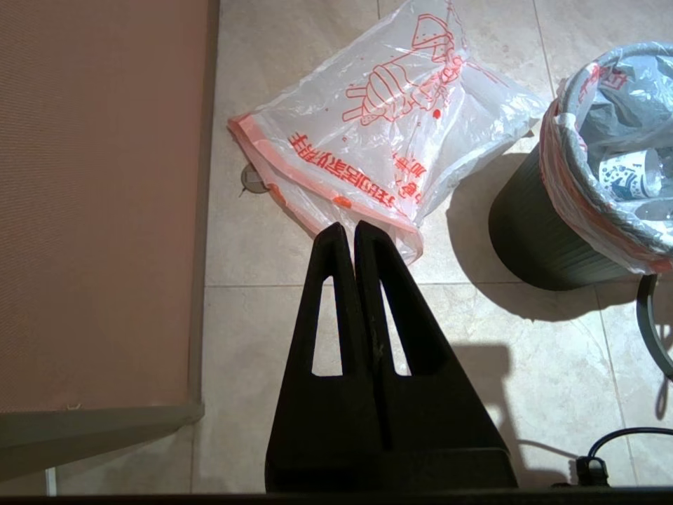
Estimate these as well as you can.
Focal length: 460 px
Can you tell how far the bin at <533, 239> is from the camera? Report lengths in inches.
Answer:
24.7
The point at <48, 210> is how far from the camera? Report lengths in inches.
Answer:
10.9
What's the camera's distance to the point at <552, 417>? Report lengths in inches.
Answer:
26.0
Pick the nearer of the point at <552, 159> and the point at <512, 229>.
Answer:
point at <552, 159>
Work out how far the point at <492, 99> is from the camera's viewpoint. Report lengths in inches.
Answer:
29.5
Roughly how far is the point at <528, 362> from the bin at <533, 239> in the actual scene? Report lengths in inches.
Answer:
7.4
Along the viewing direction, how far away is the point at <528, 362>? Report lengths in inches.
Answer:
26.9
